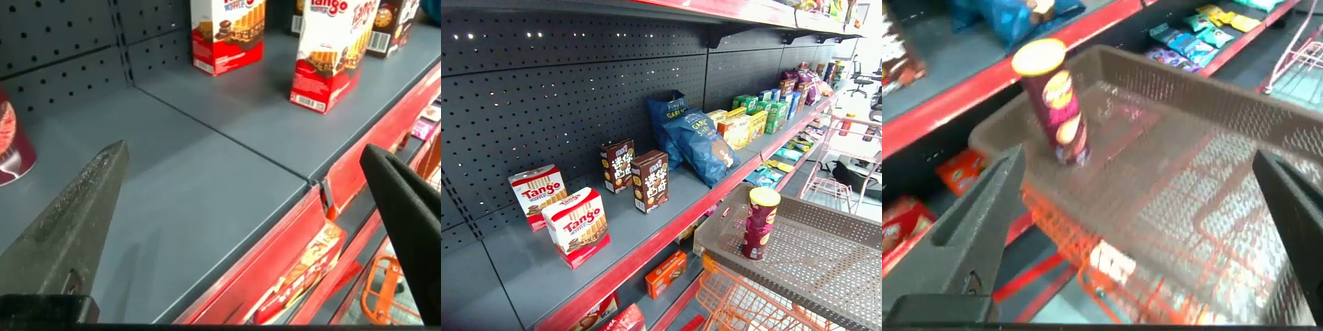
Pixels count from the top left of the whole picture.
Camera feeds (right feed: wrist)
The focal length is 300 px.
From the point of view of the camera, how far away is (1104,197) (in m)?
0.470

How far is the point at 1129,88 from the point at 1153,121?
0.101m

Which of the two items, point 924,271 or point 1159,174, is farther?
point 1159,174

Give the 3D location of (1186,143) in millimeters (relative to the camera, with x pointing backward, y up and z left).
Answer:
(-517, 39, -147)

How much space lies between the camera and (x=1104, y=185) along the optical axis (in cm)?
48.4

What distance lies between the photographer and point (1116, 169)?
1.642ft

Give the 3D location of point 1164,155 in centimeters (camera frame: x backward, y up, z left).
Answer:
(-50.6, 1.6, -10.6)

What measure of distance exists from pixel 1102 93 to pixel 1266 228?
39.0 cm

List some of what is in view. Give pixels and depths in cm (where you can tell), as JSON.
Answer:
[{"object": "tray", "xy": [1242, 119]}, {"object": "can", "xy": [1053, 96], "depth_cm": 39.5}]

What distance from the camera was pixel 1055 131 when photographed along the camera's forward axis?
0.446 metres

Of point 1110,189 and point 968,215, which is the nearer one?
point 968,215

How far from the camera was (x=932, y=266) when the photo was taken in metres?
0.070

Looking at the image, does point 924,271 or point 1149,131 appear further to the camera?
point 1149,131

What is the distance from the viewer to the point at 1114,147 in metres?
0.530

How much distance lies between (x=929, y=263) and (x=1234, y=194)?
1.465 ft

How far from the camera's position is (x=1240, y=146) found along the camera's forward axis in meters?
0.498

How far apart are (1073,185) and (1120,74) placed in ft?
0.850

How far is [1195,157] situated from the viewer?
496 mm
